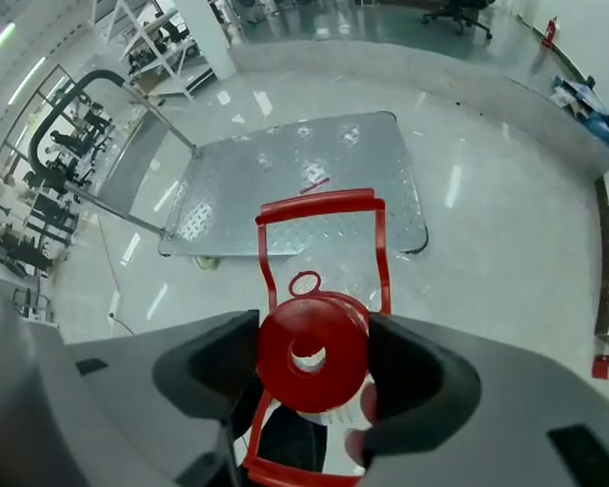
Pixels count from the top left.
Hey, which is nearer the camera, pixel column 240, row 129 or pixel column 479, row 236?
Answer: Pixel column 479, row 236 is in front.
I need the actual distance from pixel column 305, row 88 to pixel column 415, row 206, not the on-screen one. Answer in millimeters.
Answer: Approximately 1313 millimetres.
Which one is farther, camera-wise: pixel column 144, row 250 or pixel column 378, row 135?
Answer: Pixel column 144, row 250 is further away.
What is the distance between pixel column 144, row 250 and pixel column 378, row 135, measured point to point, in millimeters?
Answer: About 1480 millimetres apart.
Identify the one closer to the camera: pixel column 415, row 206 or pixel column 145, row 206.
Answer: Pixel column 415, row 206 is closer.
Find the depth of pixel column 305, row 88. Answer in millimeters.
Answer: It's 1181 millimetres away.
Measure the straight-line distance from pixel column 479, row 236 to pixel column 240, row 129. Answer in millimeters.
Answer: I get 1563 millimetres.
